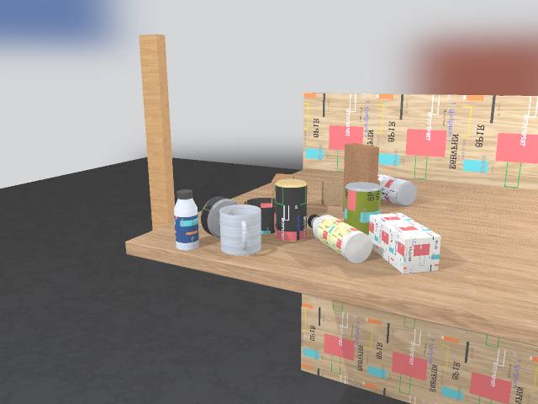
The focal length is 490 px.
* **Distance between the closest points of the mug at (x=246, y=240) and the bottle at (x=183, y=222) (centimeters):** 4.6 cm
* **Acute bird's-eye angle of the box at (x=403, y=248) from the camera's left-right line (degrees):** 78 degrees
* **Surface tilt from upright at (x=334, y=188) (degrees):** 0 degrees
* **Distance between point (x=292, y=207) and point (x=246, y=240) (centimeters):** 13.4 cm
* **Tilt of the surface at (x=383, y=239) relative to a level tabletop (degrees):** 90 degrees
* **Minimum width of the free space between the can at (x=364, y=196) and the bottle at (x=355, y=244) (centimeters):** 2.5 cm
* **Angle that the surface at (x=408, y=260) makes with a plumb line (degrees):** 0 degrees
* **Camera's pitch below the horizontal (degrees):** 15 degrees
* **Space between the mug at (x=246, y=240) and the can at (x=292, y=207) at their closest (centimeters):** 4.5 cm
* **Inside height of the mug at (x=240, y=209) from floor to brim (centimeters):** 7.6 cm
